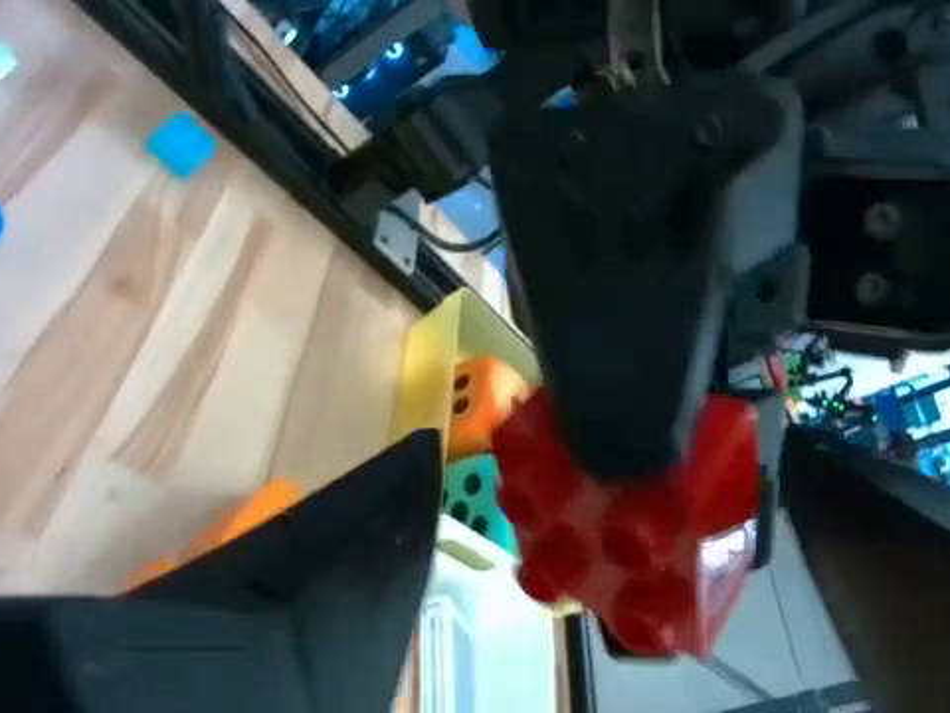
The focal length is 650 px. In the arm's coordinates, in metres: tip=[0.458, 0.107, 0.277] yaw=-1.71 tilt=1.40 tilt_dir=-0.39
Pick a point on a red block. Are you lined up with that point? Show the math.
Red block: pixel (638, 551)
Going straight down, the gripper lands: left of the image
Gap right in the image ≈ -0.013 m, ignoring height (the point only appears right of the landing spot because of the viewpoint)
Gap up in the image ≈ -0.028 m
Image right, in the arm's axes = (cos(yaw), sin(yaw)) = (cos(-1.71), sin(-1.71)) = (-0.139, -0.990)
Image up, in the arm's axes = (-sin(yaw), cos(yaw)) = (0.990, -0.139)
Move = gap right × image right + gap up × image up = -0.013 × (-0.139, -0.990) + (-0.028) × (0.990, -0.139) = (-0.026, 0.017) m
New position = tip + move = (0.458, 0.107) + (-0.026, 0.017) = (0.432, 0.124) m
Distance to move = √((-0.026)² + 0.017²) = 0.031 m
Lined up (within 0.02 m)? 0.031 ≥ 0.02, so no
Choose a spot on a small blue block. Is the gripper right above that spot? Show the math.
Small blue block: pixel (181, 141)
Going straight down, the gripper lands: left of the image
Gap right in the image ≈ -0.099 m, ignoring height (the point only appears right of the landing spot because of the viewpoint)
Gap up in the image ≈ 0.350 m
Image right, in the arm's axes = (cos(yaw), sin(yaw)) = (cos(-1.71), sin(-1.71)) = (-0.139, -0.990)
Image up, in the arm's axes = (-sin(yaw), cos(yaw)) = (0.990, -0.139)
Move = gap right × image right + gap up × image up = -0.099 × (-0.139, -0.990) + 0.350 × (0.990, -0.139) = (0.360, 0.049) m
New position = tip + move = (0.458, 0.107) + (0.360, 0.049) = (0.818, 0.156) m
Distance to move = √(0.360² + 0.049²) = 0.363 m
Lined up (within 0.02 m)? 0.363 ≥ 0.02, so no
